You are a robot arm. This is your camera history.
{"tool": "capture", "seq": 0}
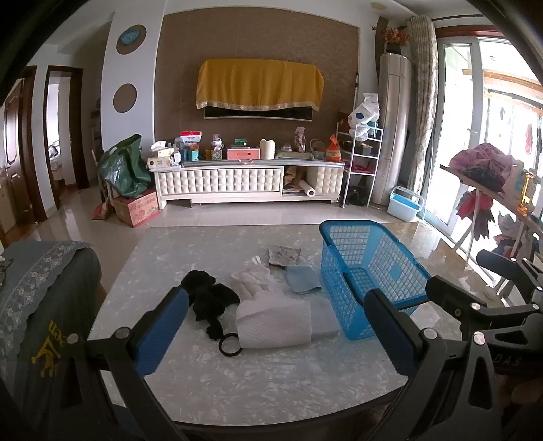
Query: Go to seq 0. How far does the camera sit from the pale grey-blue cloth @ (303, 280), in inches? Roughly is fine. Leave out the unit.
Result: 18
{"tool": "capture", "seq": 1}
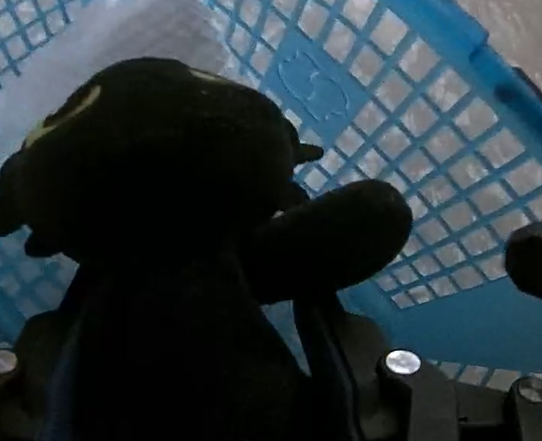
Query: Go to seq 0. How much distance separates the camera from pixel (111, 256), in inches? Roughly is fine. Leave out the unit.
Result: 41
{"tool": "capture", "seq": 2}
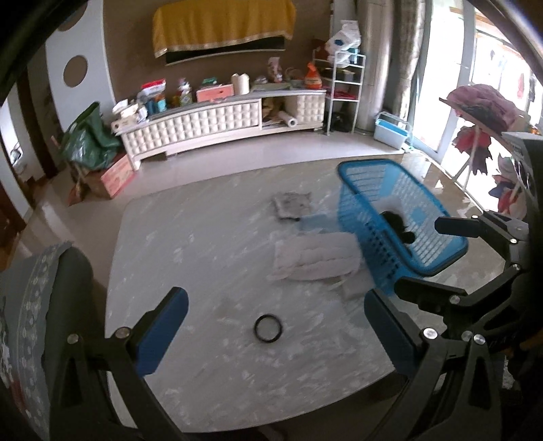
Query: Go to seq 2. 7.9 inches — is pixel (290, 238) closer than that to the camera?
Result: No.
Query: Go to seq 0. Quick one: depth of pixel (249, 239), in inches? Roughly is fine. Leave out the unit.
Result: 24
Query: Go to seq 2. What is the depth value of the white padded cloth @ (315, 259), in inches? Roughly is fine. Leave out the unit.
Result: 14
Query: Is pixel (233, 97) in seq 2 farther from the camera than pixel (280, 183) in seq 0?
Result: No.
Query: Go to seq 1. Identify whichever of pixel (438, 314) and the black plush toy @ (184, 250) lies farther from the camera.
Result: pixel (438, 314)
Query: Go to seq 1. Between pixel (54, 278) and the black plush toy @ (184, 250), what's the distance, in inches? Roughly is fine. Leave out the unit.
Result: 5
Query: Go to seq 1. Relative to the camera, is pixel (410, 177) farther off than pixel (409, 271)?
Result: No.
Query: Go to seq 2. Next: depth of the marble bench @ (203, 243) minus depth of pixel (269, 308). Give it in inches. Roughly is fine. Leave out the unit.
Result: 3
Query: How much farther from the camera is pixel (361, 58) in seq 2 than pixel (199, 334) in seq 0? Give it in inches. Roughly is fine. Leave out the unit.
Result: 34
